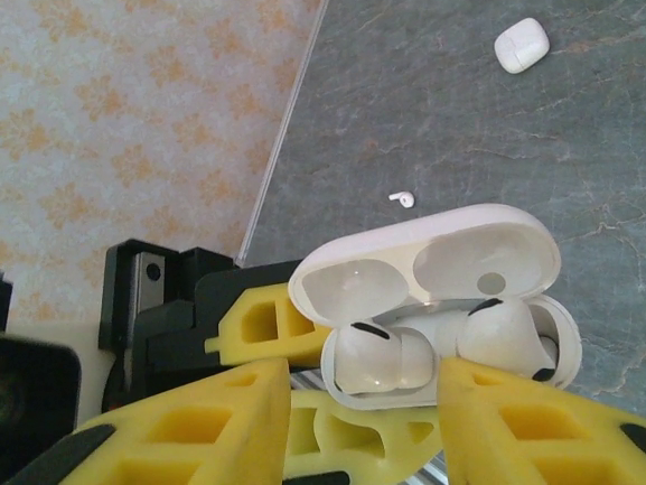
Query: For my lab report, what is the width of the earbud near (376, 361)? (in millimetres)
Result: 13 millimetres.
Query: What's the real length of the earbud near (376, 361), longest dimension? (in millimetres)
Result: 22 millimetres.
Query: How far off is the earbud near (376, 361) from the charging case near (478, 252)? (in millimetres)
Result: 32 millimetres.
